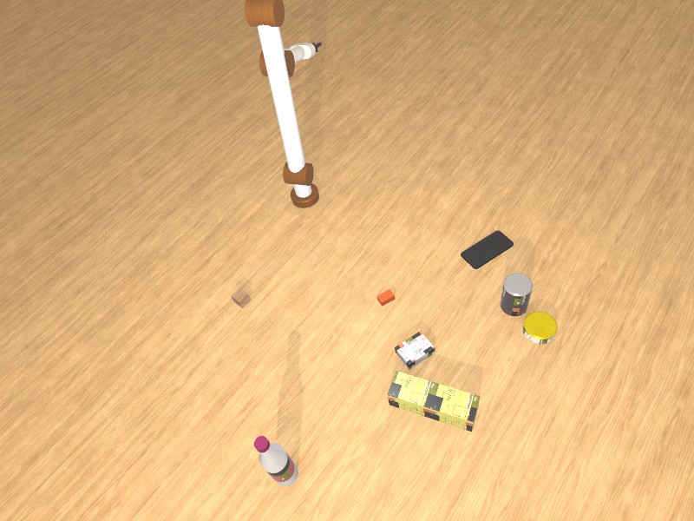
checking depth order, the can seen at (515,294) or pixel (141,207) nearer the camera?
The can seen at (515,294)
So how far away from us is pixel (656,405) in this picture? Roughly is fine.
1.3 meters
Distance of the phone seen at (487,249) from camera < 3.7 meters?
Yes
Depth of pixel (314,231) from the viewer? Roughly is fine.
1.8 meters
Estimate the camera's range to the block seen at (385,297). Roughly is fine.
1.5 meters
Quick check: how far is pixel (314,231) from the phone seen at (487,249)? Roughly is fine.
0.6 meters
